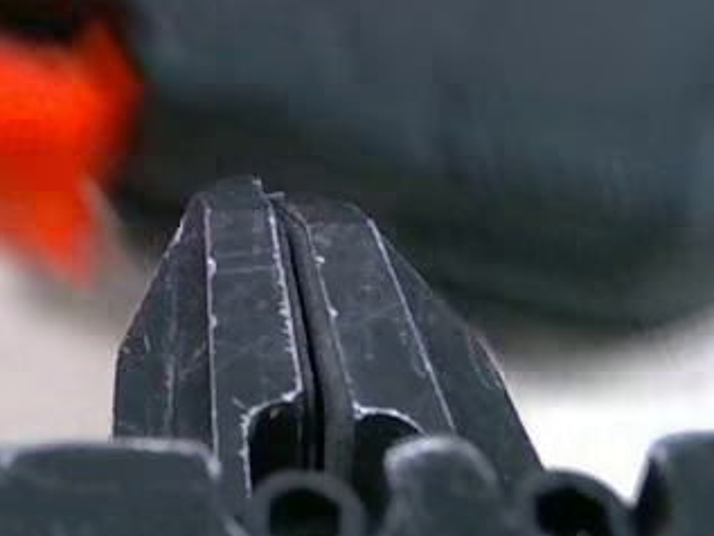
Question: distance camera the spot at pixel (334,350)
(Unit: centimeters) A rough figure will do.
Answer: 7 centimeters

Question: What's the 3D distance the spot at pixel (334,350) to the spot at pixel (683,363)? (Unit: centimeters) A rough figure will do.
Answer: 12 centimeters

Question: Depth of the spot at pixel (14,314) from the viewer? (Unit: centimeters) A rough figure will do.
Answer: 15 centimeters

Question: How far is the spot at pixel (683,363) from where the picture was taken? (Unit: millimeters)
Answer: 176 millimeters

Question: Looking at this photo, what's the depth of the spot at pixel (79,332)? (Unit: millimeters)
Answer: 153 millimeters

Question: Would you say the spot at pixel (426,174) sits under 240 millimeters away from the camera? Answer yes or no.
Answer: yes

